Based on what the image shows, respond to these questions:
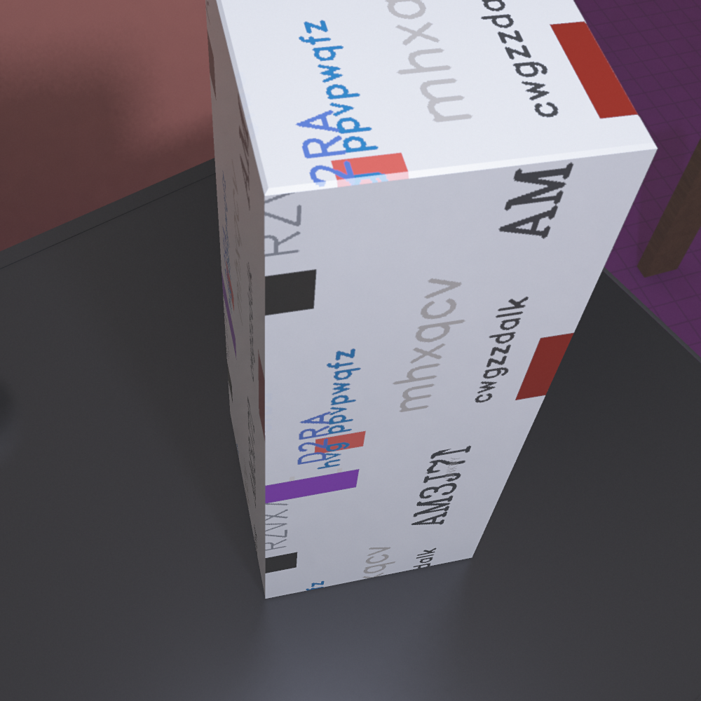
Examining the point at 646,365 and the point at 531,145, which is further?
the point at 646,365

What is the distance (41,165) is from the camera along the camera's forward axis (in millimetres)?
731

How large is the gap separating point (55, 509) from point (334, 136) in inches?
8.23

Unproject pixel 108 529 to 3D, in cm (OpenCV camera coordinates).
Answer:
(-8.2, 6.0, 32.6)

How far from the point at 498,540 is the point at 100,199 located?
546mm

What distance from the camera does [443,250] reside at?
18.3 centimetres

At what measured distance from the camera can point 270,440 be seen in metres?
0.228

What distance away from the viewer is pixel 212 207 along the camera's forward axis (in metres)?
0.411

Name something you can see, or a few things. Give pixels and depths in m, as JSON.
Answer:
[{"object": "box", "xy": [403, 259], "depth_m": 0.182}]

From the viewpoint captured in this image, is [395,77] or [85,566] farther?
[85,566]

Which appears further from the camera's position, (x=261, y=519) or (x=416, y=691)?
(x=416, y=691)

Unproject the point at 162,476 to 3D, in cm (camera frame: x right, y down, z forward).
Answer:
(-6.6, 4.4, 33.8)

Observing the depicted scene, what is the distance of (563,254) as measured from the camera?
7.60 inches

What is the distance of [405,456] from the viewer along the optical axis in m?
0.252

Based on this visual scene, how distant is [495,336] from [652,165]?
2046 mm

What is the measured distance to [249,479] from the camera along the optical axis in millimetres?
305

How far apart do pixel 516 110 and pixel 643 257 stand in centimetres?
182.7

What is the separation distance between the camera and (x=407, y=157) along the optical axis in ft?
0.544
